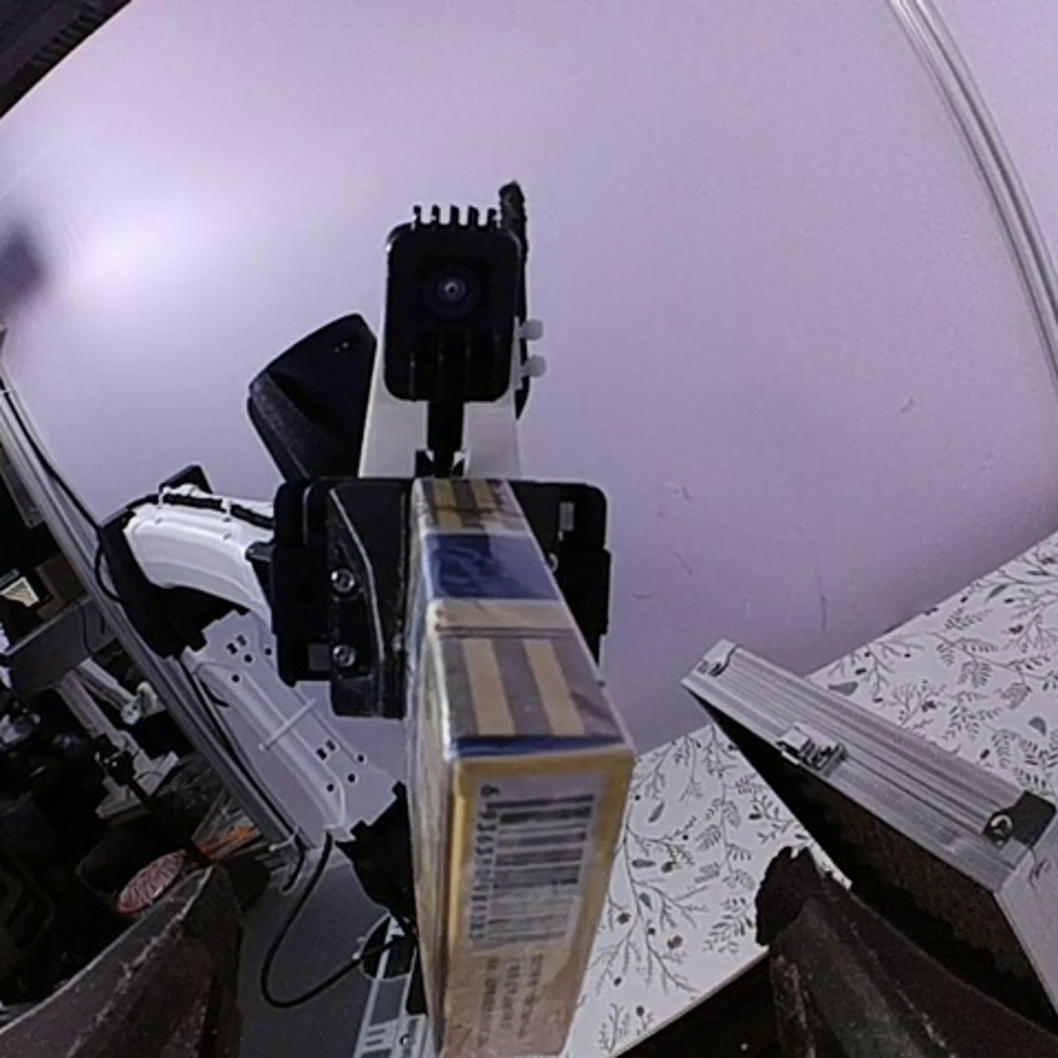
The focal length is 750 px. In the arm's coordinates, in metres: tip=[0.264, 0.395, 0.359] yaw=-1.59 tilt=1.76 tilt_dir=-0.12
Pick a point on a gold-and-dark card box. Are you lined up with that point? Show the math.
Gold-and-dark card box: at (523, 754)
Where the gripper would land if lowered vertically: (551, 974)
Error right in the picture: about 0.017 m, ignoring height (the point only appears left of the landing spot because of the viewpoint)
Error up in the picture: about -0.012 m, ignoring height (the point only appears above the landing spot because of the viewpoint)
Picture right, in the arm's axes = (cos(yaw), sin(yaw)) = (cos(-1.59), sin(-1.59)) = (-0.019, -1.000)
Picture up, in the arm's axes = (-sin(yaw), cos(yaw)) = (1.000, -0.019)
Move = error right * picture right + error up * picture up = 0.017 * (-0.019, -1.000) + (-0.012) * (1.000, -0.019) = (-0.012, -0.017) m
Goal = tip + move = (0.264, 0.395) + (-0.012, -0.017) = (0.252, 0.378) m
Length of the move = sqrt((-0.012)^2 + (-0.017)^2) = 0.021 m
Lined up (within 0.02 m)? 0.021 >= 0.02, so no
